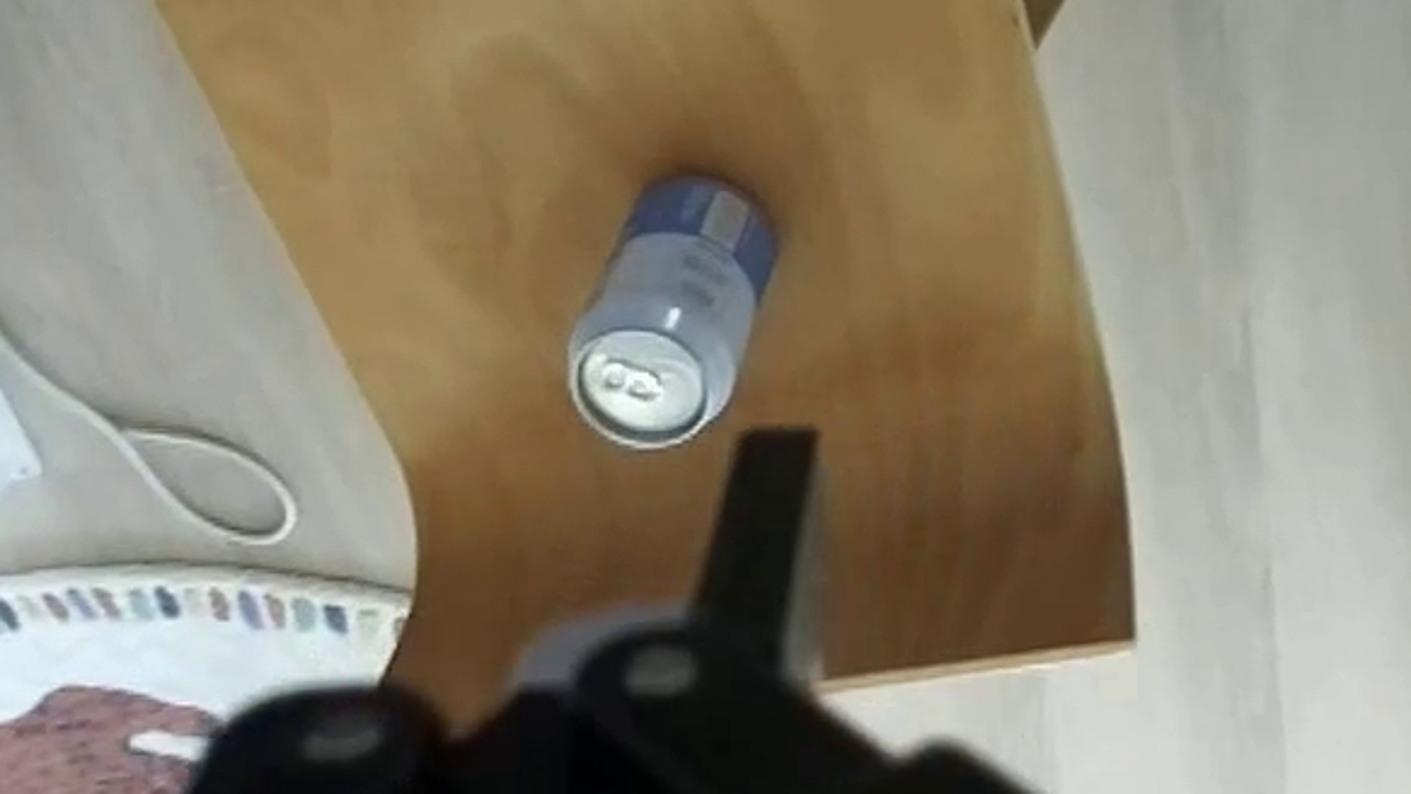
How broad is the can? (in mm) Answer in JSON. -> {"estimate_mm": 64}
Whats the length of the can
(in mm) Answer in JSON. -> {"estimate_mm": 126}
